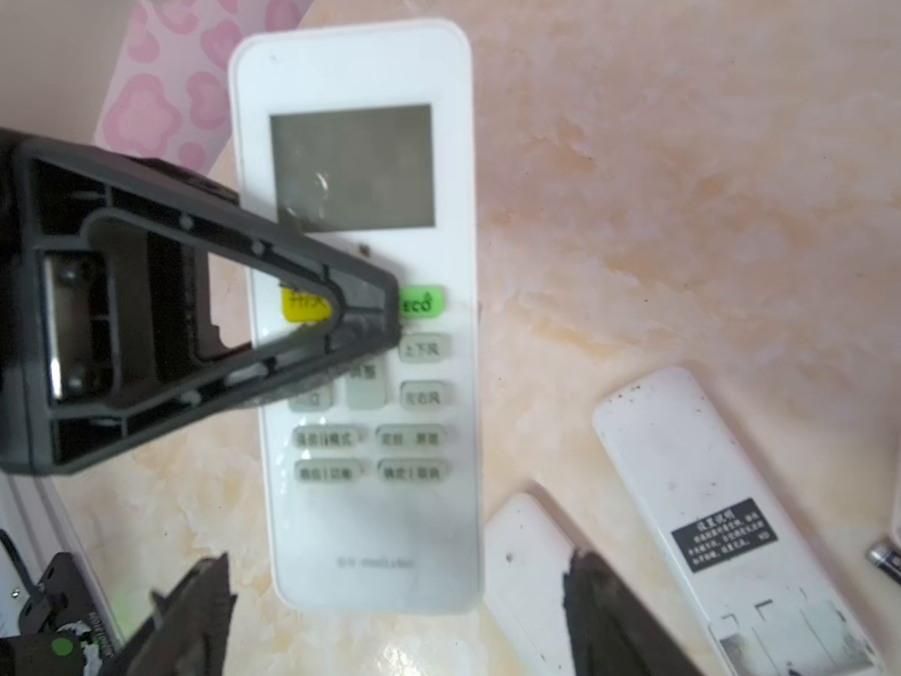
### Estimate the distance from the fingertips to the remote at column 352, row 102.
9.1 centimeters

